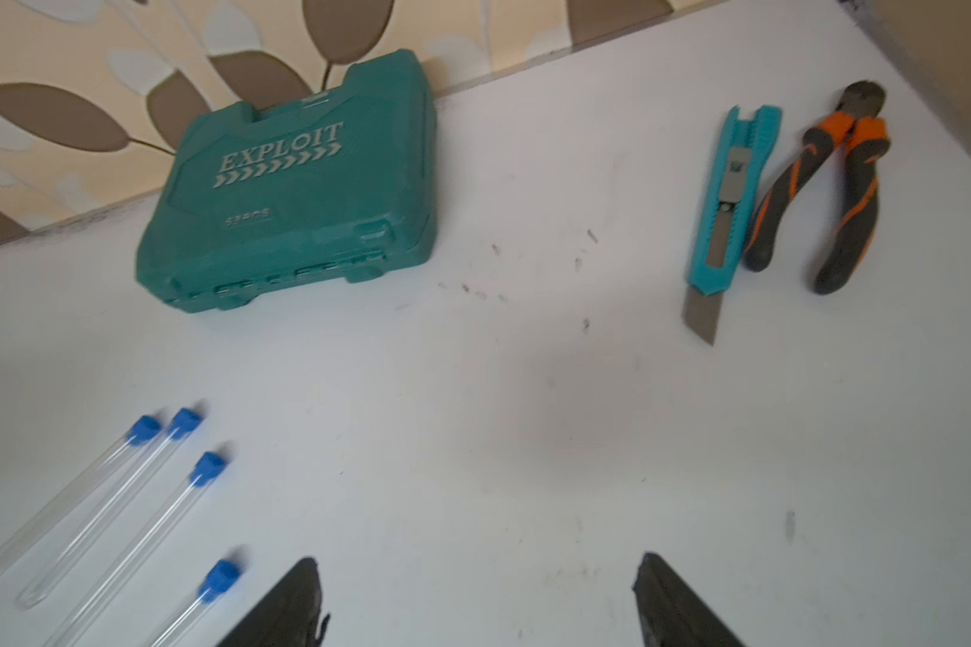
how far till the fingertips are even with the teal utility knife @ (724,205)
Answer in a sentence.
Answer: The approach-axis offset between the TCP and the teal utility knife @ (724,205) is 22.1 cm.
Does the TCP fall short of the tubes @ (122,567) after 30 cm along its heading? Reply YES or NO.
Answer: NO
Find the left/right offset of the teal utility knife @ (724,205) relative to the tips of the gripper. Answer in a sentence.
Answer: With respect to the gripper tips, the lateral displacement of the teal utility knife @ (724,205) is 16.9 cm right.
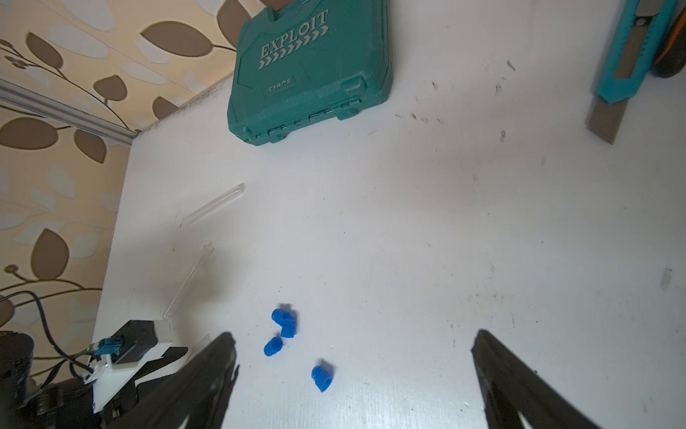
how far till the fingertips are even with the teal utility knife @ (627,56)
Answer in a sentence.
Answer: The approach-axis offset between the TCP and the teal utility knife @ (627,56) is 15.4 cm.
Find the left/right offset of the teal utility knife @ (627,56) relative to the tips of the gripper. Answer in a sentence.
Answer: With respect to the gripper tips, the lateral displacement of the teal utility knife @ (627,56) is 21.4 cm right.
